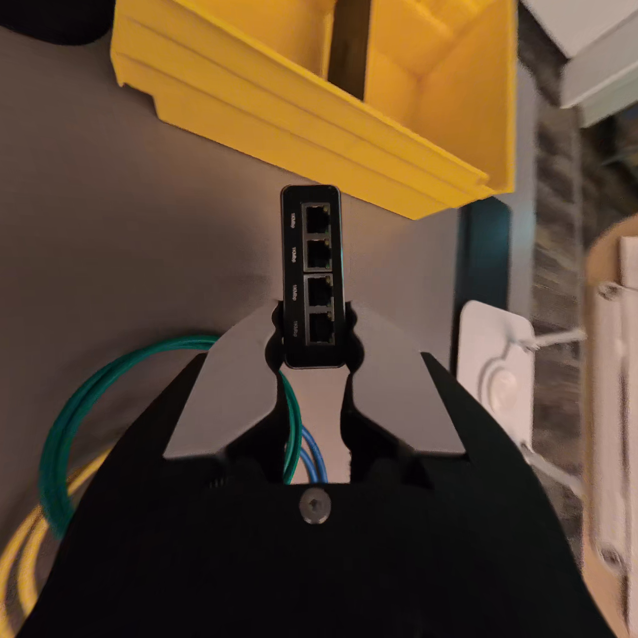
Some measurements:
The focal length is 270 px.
* **distance to the grey table seen at [103, 242] minus distance to the black switch seen at [312, 276]:** 65 mm.
* **the white stand seen at [493, 362] z-depth:** 357 mm.
* **the spot at [439, 208] depth from viewpoint:** 276 mm.
* **camera depth of the yellow bin seen at [276, 103]:** 170 mm.
* **range the black switch seen at [312, 276] to the yellow bin seen at [276, 103]:** 131 mm.
